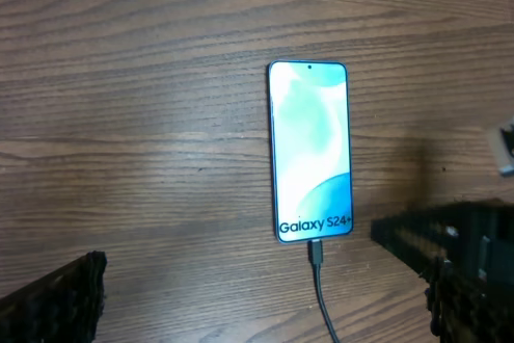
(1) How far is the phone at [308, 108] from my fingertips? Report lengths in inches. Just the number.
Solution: 8.6
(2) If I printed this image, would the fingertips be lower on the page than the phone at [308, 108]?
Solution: yes
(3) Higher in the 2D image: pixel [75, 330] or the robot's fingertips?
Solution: the robot's fingertips
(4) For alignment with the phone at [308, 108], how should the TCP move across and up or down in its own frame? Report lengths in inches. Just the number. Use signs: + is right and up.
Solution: (1.3, -0.8)
